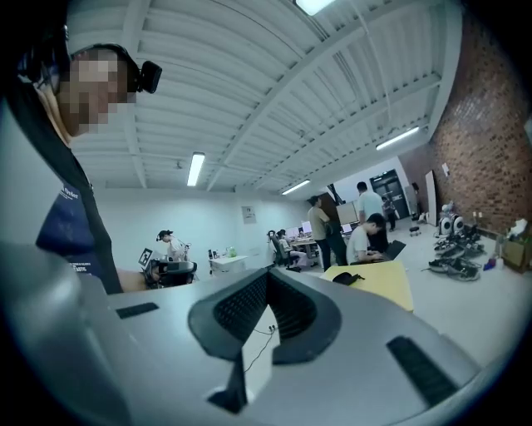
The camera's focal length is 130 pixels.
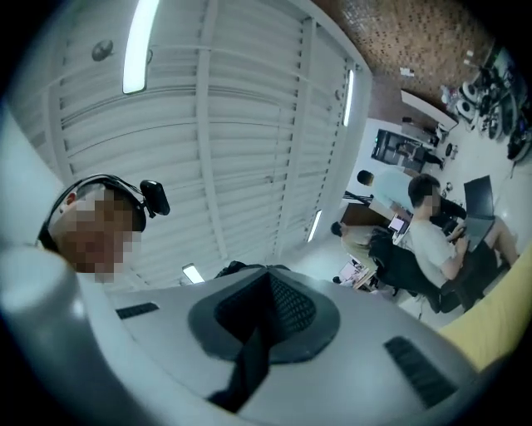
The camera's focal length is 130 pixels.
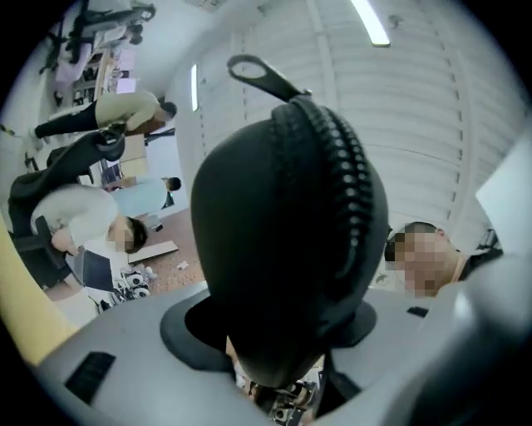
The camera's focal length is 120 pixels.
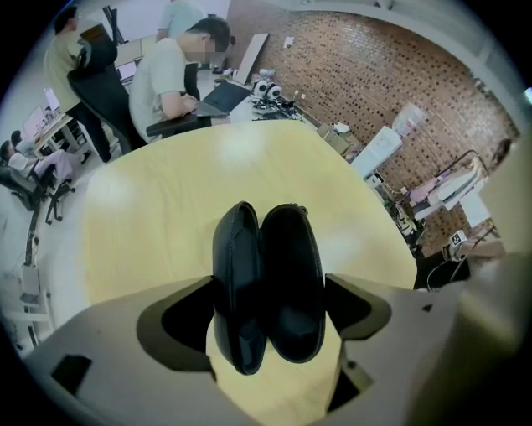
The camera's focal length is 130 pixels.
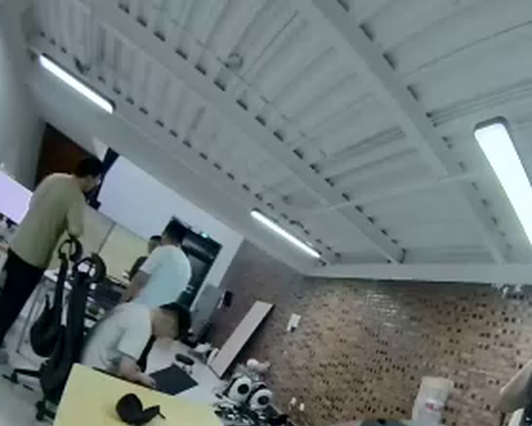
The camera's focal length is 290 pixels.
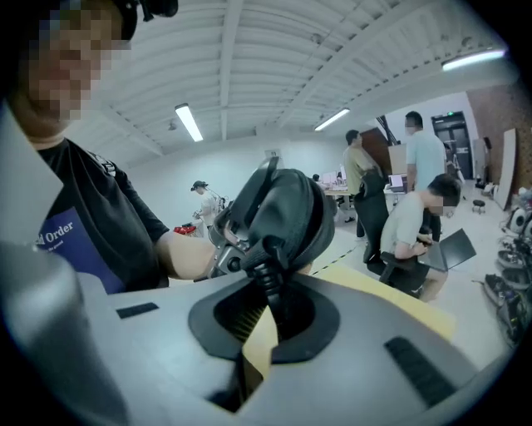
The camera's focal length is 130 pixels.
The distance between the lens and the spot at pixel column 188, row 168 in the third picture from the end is 0.20 meters.
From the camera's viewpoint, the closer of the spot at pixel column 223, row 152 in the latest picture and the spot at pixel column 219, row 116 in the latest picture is the spot at pixel column 219, row 116 in the latest picture.
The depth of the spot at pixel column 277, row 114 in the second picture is 1.68 meters.
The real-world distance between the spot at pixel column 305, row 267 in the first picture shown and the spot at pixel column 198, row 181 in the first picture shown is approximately 4.01 meters.
